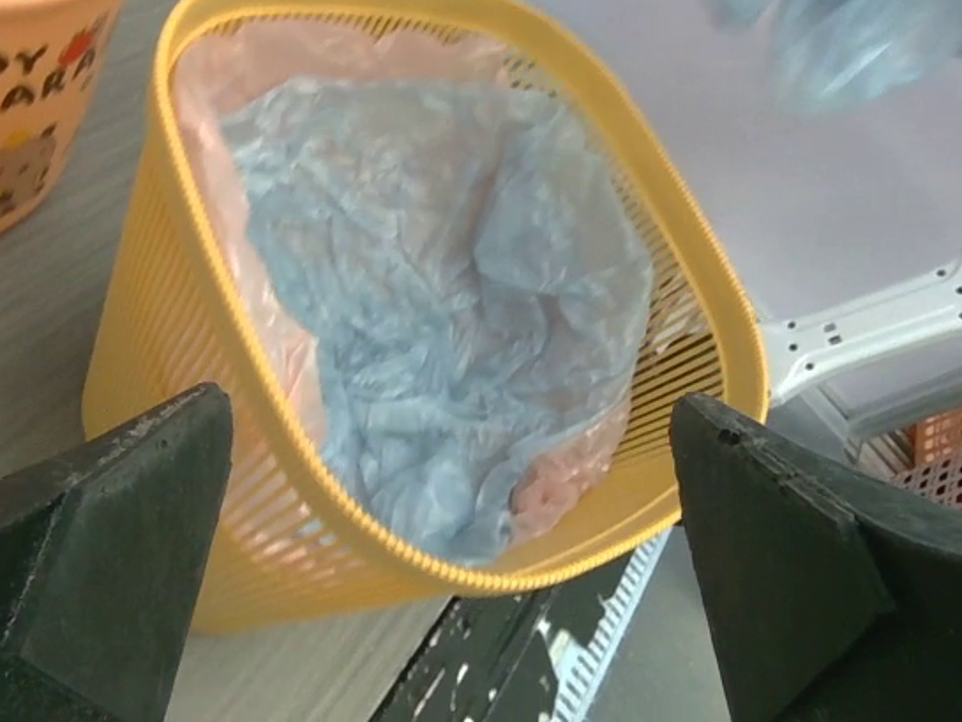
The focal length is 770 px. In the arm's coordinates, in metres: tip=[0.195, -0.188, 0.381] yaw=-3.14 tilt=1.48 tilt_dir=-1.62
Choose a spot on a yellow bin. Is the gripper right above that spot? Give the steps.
Yellow bin: pixel (308, 562)
Where the gripper would land: (117, 660)
Offset right in the picture ≈ 0.025 m
Offset up in the picture ≈ 0.005 m
Picture right, in the arm's axes = (cos(yaw), sin(yaw)) = (cos(-3.14), sin(-3.14)) = (-1.000, -0.002)
Picture up, in the arm's axes = (-sin(yaw), cos(yaw)) = (0.002, -1.000)
Move = offset right × picture right + offset up × picture up = 0.025 × (-1.000, -0.002) + 0.005 × (0.002, -1.000) = (-0.025, -0.005) m
Goal = tip + move = (0.195, -0.188) + (-0.025, -0.005) = (0.170, -0.193) m
Length of the move = √((-0.025)² + (-0.005)²) = 0.025 m
Lined up (within 0.02 m)? 0.025 ≥ 0.02, so no
